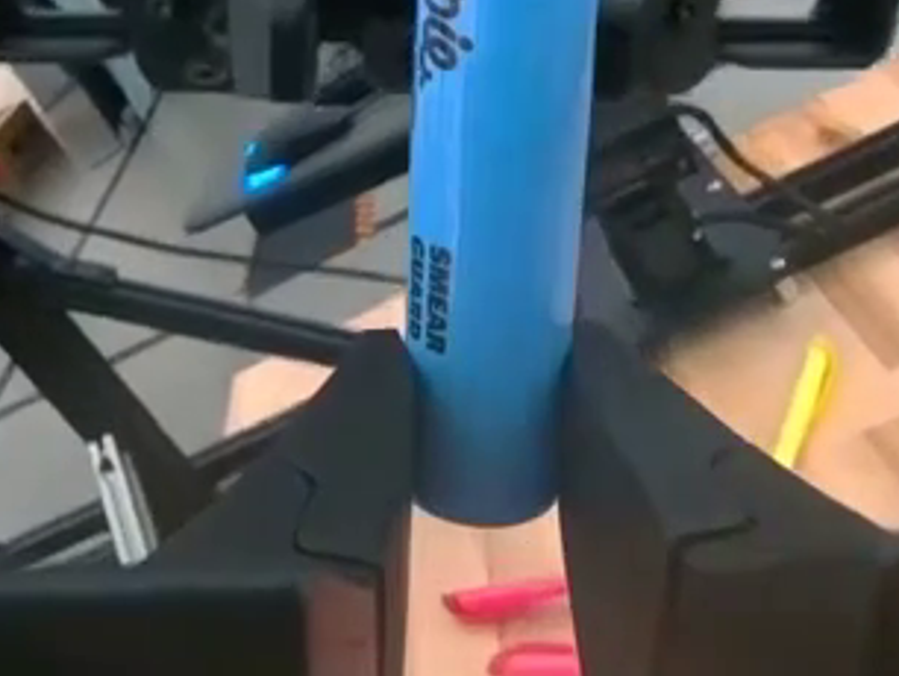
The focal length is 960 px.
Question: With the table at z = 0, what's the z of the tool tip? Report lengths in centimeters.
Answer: Around 33 centimeters.

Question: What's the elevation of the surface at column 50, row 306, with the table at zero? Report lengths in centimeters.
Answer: Around 19 centimeters.

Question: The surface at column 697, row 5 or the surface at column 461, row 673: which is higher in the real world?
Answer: The surface at column 697, row 5.

